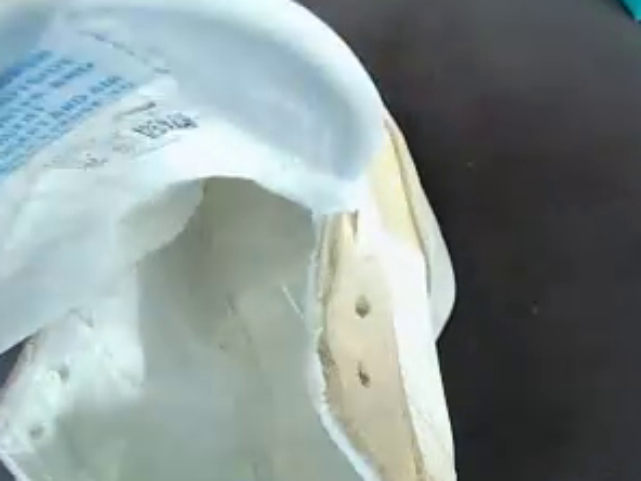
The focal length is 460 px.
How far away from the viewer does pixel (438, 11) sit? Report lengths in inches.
About 9.8in
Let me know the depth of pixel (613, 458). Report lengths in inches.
About 5.3in
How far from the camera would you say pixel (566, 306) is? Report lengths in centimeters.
About 16.5cm
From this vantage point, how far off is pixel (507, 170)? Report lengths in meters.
About 0.195m
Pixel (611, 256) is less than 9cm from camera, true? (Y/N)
N
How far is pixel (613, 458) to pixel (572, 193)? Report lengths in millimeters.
About 118mm
